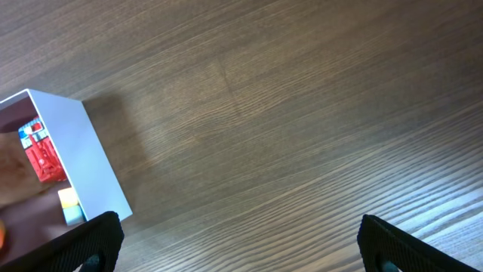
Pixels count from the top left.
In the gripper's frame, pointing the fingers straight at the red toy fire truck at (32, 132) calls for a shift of 26 centimeters left and 5 centimeters down.
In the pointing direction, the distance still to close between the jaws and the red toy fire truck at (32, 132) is 20 centimeters.
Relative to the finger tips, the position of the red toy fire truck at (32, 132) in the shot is higher.
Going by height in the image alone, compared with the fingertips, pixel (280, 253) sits lower.
